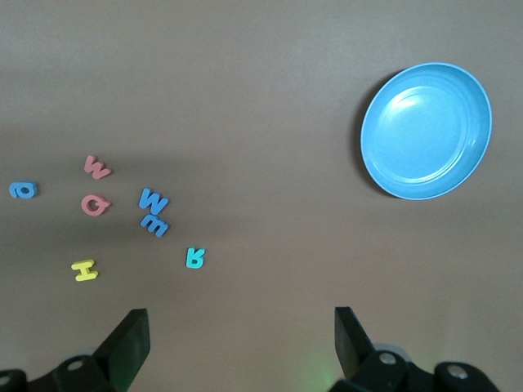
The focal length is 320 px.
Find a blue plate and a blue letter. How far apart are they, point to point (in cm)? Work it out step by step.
Blue plate: at (427, 122), depth ≈ 47.0 cm
Blue letter: at (148, 199), depth ≈ 47.1 cm
Difference across the image ≈ 43.3 cm
Depth difference = 47.1 − 47.0 = 0.1 cm
Distance = √(difference across the image² + depth difference²) = √(43.3² + 0.1²) = 43.3 cm
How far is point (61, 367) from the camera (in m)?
0.103
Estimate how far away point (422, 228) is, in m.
0.523
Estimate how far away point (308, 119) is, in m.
0.463
